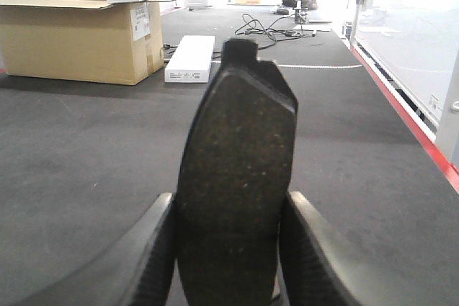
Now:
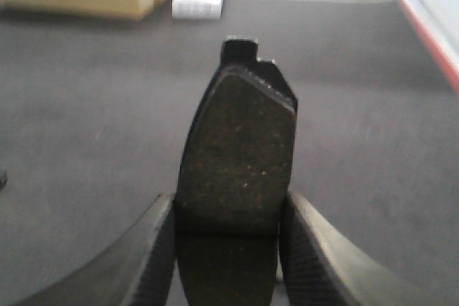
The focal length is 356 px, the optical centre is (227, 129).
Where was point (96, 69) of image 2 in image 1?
[94, 128]
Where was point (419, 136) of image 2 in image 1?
[387, 180]
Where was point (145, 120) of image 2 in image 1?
[140, 170]
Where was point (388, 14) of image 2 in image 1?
[356, 80]
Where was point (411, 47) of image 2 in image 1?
[377, 107]
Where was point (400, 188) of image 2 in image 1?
[372, 223]
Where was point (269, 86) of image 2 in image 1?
moved
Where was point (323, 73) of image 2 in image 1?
[301, 129]
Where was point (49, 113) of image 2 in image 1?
[49, 166]
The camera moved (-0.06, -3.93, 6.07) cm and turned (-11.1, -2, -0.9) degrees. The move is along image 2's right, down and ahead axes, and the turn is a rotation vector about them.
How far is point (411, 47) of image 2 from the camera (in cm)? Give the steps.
In image 1: (377, 107)
Lens distortion: small
Corrected for the turn = (377, 107) rotated by (11.1, 2, 0.9) degrees = (398, 38)
Disparity in x = 398 - 411 = -13 px
Pixels from centre = 398 - 227 = 171 px
Depth = (focal length * move right - pixels from centre * move ahead) / disparity = (356 * (-0.06) - 171 * 6.07) / (-13) = (-21.36 - 1037.97) / (-13) = -1059.33 / (-13) = 81.5 cm
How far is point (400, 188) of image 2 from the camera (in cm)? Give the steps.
In image 1: (372, 223)
Lens distortion: small
Corrected for the turn = (372, 223) rotated by (11.1, 2, 0.9) degrees = (381, 155)
Disparity in y = 155 - 188 = -33 px
Pixels from centre = 155 - 129 = 26 px
Depth = (focal length * move down - pixels from centre * move ahead) / disparity = (356 * (-3.93) - 26 * 6.07) / (-33) = (-1399.08 - 157.82) / (-33) = -1556.9 / (-33) = 47.2 cm
